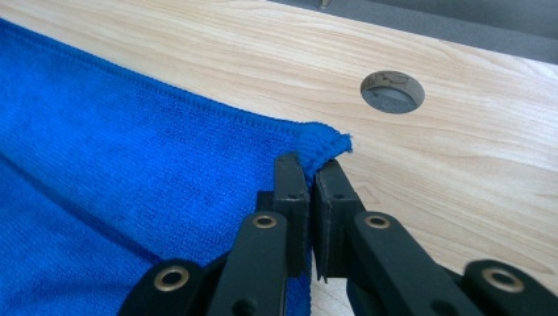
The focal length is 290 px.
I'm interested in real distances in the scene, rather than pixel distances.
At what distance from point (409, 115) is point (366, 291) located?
182 mm

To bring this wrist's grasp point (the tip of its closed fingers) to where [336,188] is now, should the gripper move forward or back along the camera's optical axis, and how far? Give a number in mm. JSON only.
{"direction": "back", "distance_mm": 32}

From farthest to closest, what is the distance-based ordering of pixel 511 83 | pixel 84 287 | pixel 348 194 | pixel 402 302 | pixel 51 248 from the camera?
pixel 511 83 → pixel 51 248 → pixel 84 287 → pixel 348 194 → pixel 402 302

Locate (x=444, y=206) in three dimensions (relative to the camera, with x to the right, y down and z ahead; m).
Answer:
(0.101, 0.030, 0.174)

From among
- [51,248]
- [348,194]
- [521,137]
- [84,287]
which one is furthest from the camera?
[521,137]

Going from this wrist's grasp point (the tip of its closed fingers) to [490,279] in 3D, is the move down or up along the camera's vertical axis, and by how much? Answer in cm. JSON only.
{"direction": "down", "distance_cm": 1.6}

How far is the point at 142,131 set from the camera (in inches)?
7.81

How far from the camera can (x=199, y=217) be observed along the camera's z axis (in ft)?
0.54

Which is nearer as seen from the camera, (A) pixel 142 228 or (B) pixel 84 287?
(B) pixel 84 287

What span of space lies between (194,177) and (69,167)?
9.5 cm

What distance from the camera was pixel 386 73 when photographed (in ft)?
0.80

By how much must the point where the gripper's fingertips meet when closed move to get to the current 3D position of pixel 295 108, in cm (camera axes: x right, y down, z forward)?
(0.5, -4.5, 11.5)

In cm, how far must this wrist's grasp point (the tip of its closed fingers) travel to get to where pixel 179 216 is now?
9.0

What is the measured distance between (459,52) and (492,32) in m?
1.25

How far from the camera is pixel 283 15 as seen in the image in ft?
1.00

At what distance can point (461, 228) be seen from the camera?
16.6 centimetres

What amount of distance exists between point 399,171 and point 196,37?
0.770 feet

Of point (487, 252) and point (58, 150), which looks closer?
point (487, 252)

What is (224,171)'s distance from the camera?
17.1 centimetres

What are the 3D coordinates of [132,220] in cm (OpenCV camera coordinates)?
(-8.8, 3.8, 17.1)

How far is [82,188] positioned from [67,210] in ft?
0.05

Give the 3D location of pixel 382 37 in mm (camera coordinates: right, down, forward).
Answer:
(99, -114, 271)

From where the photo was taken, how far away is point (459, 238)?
163 millimetres

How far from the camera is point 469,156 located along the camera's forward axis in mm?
193

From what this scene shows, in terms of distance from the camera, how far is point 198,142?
184 millimetres

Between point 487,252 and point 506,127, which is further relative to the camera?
point 506,127

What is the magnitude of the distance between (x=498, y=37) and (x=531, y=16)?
0.22 meters
